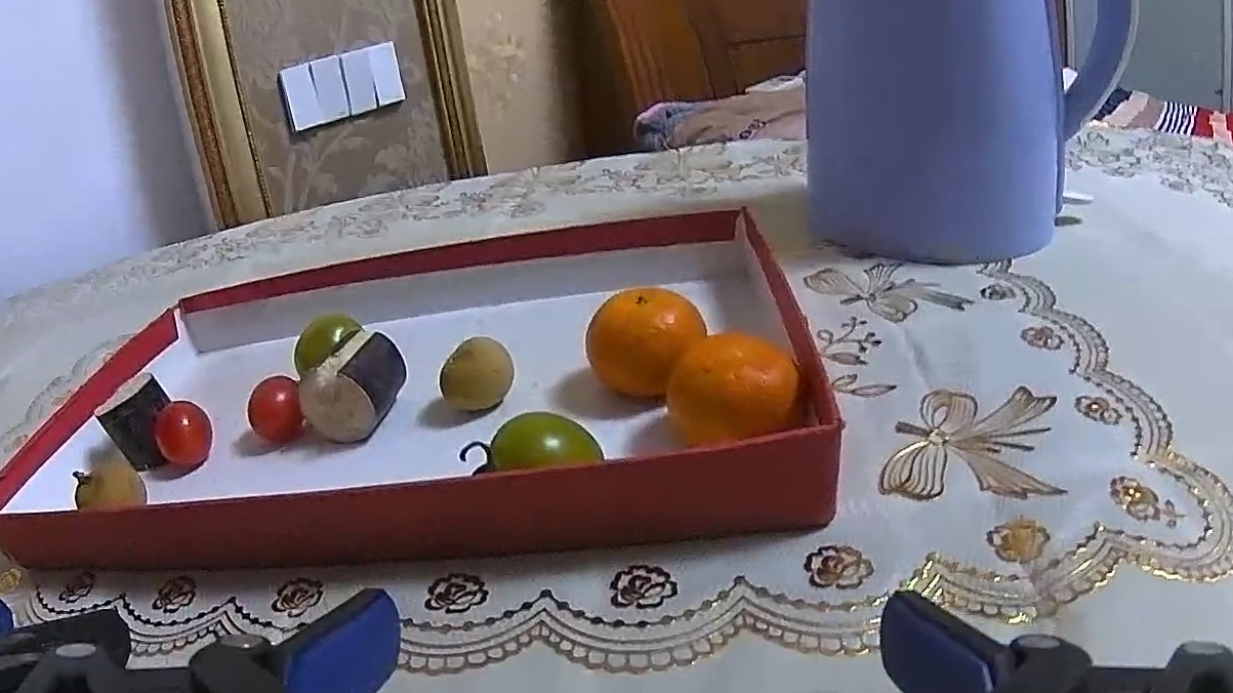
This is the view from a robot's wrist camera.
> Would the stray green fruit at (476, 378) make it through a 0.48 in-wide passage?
No
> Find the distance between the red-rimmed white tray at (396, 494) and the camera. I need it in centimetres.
I'd say 20.2 cm.
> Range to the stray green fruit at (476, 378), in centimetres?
28.0 cm or so.
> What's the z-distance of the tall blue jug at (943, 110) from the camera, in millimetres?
Approximately 340 mm.
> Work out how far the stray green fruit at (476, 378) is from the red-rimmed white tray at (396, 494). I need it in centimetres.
8.5 cm
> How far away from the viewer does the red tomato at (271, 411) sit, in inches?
Its depth is about 11.2 in.
